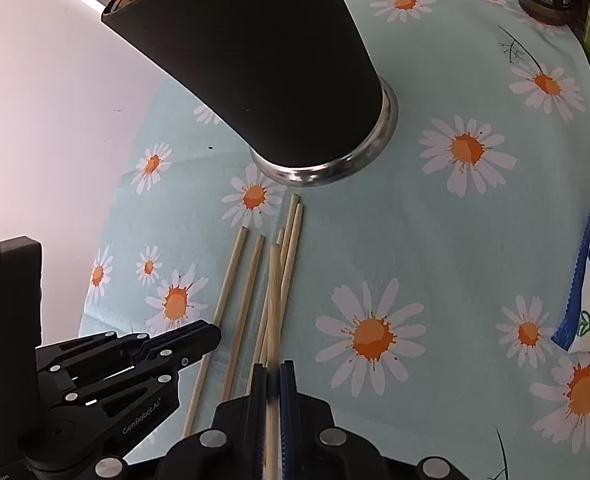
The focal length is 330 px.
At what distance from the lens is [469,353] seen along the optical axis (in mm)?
154

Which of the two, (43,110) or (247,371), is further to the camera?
(43,110)

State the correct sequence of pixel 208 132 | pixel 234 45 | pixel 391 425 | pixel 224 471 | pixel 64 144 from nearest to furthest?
pixel 224 471
pixel 234 45
pixel 391 425
pixel 208 132
pixel 64 144

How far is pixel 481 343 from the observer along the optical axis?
6.02 inches

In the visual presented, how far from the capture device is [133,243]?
0.30 metres

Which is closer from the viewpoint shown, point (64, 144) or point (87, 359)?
point (87, 359)

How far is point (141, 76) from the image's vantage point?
4.725 ft

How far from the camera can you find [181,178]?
0.966 ft

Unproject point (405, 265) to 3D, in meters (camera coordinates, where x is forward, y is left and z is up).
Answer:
(0.186, -0.064, -0.013)

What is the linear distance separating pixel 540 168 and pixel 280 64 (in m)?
0.16

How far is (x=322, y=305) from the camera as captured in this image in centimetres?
20.0

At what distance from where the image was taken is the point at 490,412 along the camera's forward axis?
13.8cm

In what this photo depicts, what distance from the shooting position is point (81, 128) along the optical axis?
3.989 ft

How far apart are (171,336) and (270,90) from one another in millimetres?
156

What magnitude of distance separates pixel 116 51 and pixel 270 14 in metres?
1.66

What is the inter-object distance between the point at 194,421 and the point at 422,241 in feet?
0.65

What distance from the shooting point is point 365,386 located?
17.2 centimetres

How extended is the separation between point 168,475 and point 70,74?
5.351ft

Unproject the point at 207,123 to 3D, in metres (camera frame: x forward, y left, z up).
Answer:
(0.305, 0.083, 0.116)

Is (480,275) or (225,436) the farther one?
(480,275)

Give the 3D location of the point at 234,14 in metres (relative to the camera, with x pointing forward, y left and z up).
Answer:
(0.112, 0.022, 0.093)

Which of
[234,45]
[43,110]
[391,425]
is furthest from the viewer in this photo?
[43,110]

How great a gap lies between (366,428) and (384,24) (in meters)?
0.32
